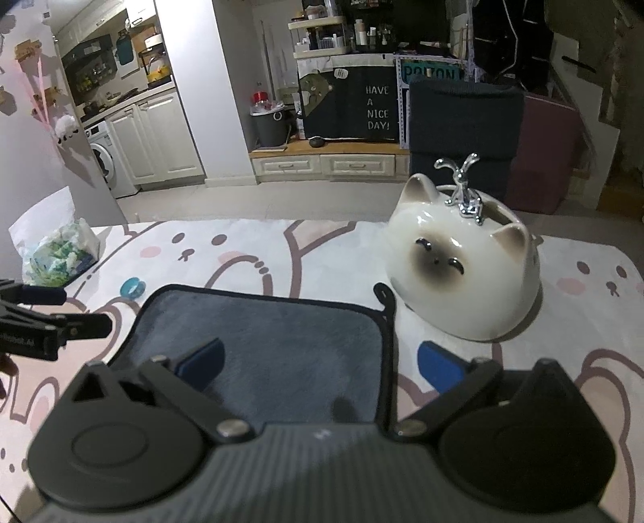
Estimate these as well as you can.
Prompt: What distance separates the spot at [363, 157] from the camera?
A) 0.89 m
B) 1.81 m
Response: B

Prompt: Please give distance of the spot at [424, 111] from the spot at [350, 68].
A) 1.02 m
B) 1.49 m
Response: A

Prompt: Which is nearer in depth, the spot at [128, 102] or the spot at [424, 111]?
A) the spot at [128, 102]
B) the spot at [424, 111]
Response: B

Prompt: Identify whichever of the spot at [526, 88] and the spot at [209, 52] lies farther from the camera.
A) the spot at [526, 88]
B) the spot at [209, 52]
Response: B

